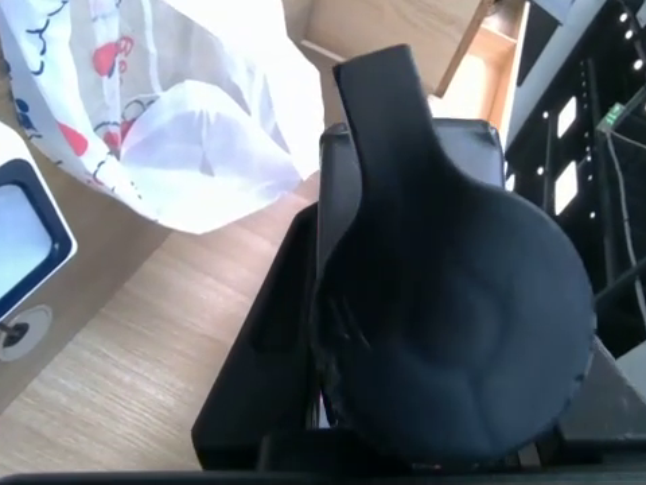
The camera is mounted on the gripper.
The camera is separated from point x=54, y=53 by 10 in.
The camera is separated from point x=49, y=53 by 10 in.
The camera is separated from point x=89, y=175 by 12 in.
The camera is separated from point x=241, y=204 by 19 in.
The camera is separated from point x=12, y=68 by 11 in.
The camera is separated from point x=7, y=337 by 16 in.
